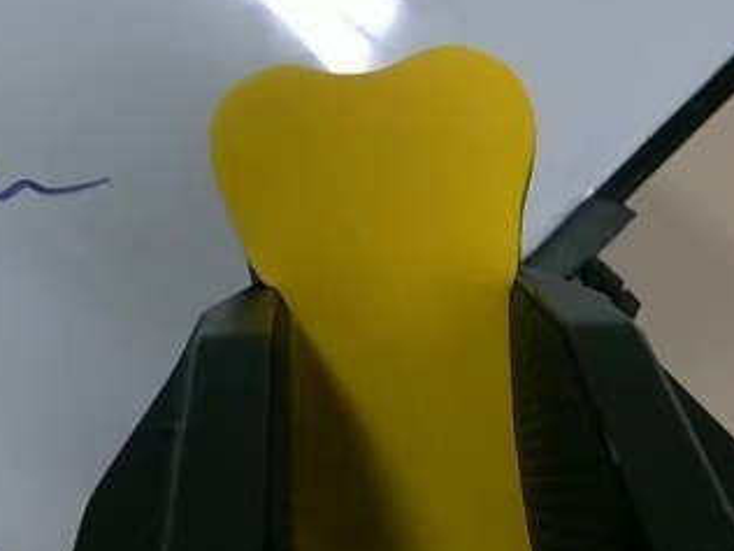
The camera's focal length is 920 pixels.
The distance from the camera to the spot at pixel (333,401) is 0.096 metres.
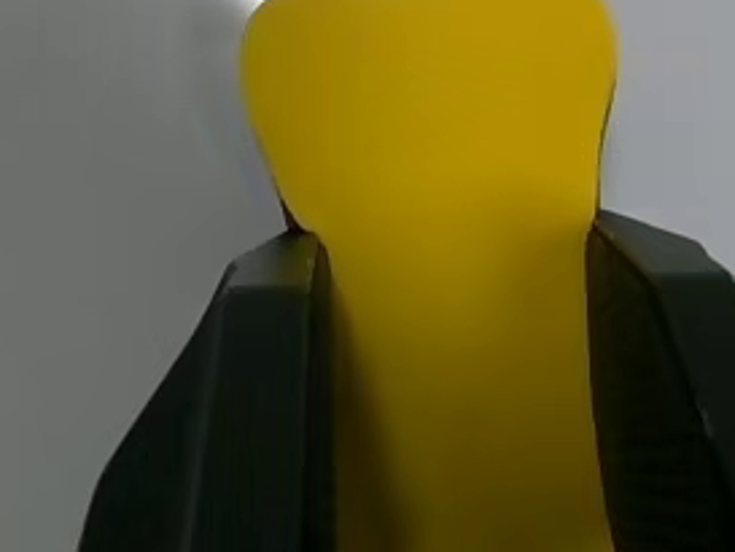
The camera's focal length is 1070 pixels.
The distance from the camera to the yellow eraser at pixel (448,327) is 0.095 metres.
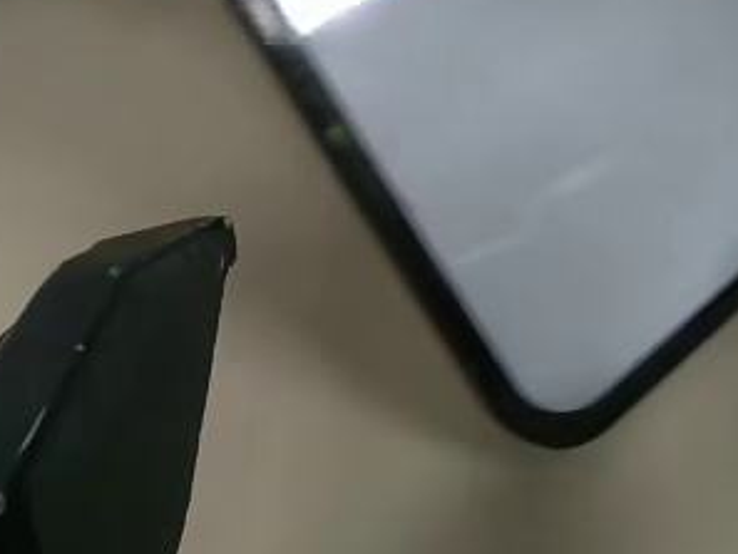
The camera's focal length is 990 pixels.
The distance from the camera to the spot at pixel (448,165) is 0.125 metres.
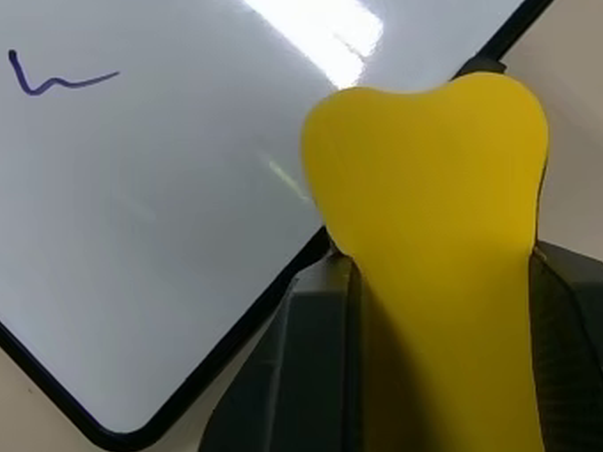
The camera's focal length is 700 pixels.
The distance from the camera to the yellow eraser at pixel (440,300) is 0.094 metres.
